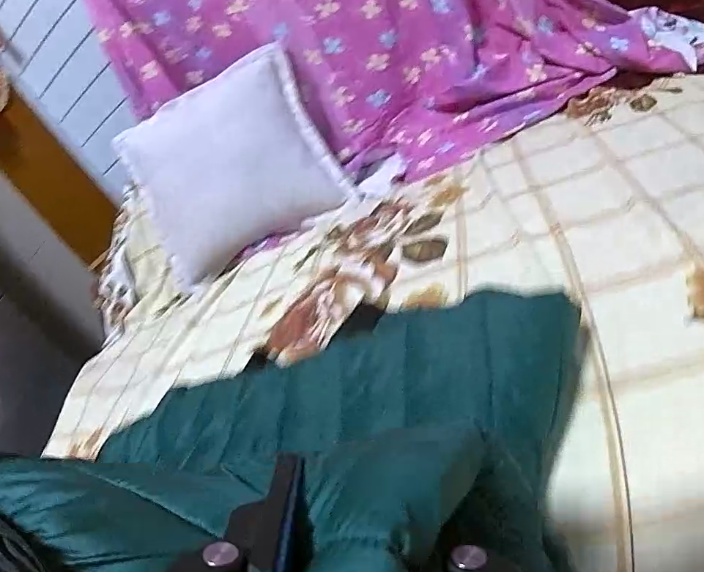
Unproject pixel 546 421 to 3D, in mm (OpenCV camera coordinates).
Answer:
(109, 72, 225)

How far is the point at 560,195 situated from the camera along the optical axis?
1.458ft

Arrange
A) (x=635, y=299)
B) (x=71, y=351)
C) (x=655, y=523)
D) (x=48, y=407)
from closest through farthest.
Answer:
(x=655, y=523) < (x=635, y=299) < (x=48, y=407) < (x=71, y=351)

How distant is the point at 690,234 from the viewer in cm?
30.0

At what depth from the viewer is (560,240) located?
1.280ft

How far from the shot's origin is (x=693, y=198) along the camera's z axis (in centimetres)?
32.5

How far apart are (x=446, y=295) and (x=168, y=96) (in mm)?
794

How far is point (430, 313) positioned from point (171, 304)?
77.6cm

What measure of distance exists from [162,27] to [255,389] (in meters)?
0.926

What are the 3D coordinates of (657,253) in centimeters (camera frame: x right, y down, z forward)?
(25.2, -3.7, 30.9)

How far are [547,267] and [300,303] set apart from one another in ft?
1.041

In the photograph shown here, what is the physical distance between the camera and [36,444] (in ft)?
4.068

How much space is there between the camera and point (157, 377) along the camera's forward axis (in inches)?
26.10

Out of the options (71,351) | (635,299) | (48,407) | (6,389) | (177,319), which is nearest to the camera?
(635,299)

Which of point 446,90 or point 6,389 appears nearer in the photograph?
point 446,90

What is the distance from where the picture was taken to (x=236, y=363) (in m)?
0.551

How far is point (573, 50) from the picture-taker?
0.690m

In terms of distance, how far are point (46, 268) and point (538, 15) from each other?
6.108 ft

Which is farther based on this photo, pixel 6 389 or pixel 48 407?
pixel 48 407

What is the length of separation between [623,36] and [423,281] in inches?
25.07

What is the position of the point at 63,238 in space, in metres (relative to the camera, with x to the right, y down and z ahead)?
(-1.053, -0.213, 1.403)

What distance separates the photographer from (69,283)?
1587 mm

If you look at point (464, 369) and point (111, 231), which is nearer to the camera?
point (464, 369)
